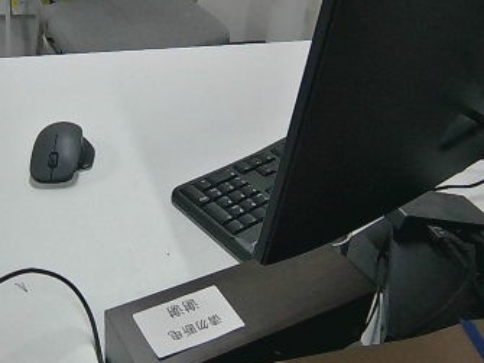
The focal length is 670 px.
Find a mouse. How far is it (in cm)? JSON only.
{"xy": [61, 152], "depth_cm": 79.4}
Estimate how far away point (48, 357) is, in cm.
59.2
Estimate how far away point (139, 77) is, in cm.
101.0
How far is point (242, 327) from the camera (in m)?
0.548
